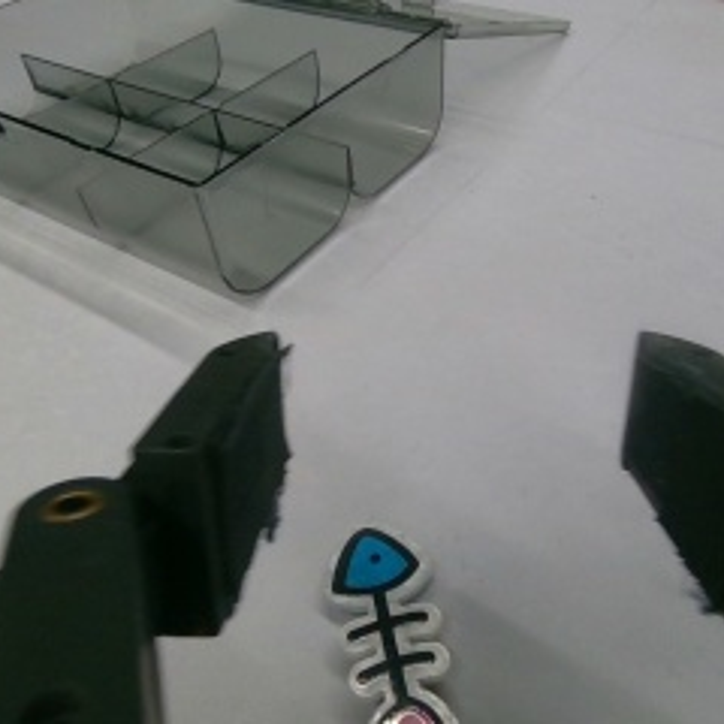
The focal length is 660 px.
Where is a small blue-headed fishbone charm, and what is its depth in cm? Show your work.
Position in the image: (378, 565)
Edge pixels: (345, 639), (439, 619)
Span in the image = sqrt((439 - 345)^2 + (639 - 619)^2) = 96 px
True span ≈ 1.9 cm
Distance from the camera = focal length * true span / span in the image = 660 * 1.9 / 96 = 13.1 cm
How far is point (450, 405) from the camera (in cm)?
16.9
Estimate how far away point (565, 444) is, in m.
0.158
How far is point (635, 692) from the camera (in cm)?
11.9
